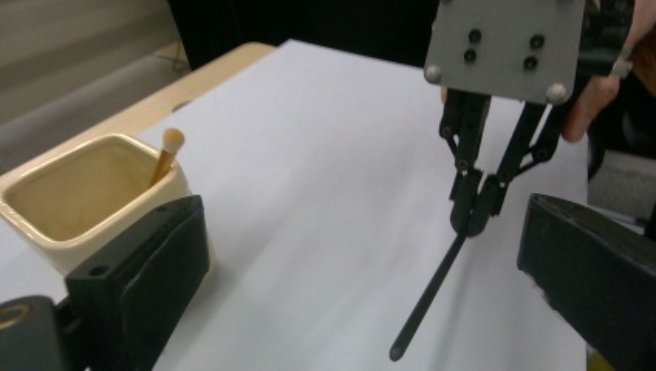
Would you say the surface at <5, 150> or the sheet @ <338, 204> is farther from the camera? surface at <5, 150>
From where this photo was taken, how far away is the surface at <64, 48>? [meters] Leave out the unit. 1.237
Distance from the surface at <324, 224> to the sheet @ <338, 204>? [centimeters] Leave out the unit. 2.9
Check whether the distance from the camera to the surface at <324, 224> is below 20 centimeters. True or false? False
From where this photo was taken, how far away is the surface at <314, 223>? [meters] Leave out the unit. 0.317
